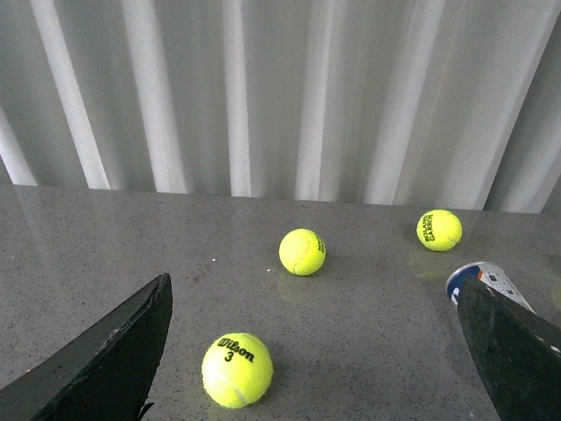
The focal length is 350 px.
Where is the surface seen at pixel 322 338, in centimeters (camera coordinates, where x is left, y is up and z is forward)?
(-5.0, -14.8, 41.8)

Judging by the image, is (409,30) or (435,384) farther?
(409,30)

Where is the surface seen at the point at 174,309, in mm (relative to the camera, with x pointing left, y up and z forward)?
(135, -120, 446)

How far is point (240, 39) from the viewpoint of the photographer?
547 millimetres

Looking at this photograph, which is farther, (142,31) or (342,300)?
(142,31)

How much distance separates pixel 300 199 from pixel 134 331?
0.655 metres

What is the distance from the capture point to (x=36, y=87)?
630mm

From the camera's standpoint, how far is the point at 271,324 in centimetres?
43.2

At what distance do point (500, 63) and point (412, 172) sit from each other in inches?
8.93

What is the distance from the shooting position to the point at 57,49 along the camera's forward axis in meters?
0.560

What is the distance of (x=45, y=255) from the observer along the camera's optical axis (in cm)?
52.3

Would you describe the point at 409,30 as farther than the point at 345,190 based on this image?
No

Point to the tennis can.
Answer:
(486,276)

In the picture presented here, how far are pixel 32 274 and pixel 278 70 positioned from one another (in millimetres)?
490

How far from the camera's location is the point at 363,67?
23.27 inches

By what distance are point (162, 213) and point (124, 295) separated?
8.26 inches

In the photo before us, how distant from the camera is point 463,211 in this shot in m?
0.712

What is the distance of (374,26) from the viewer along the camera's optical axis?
21.82 inches
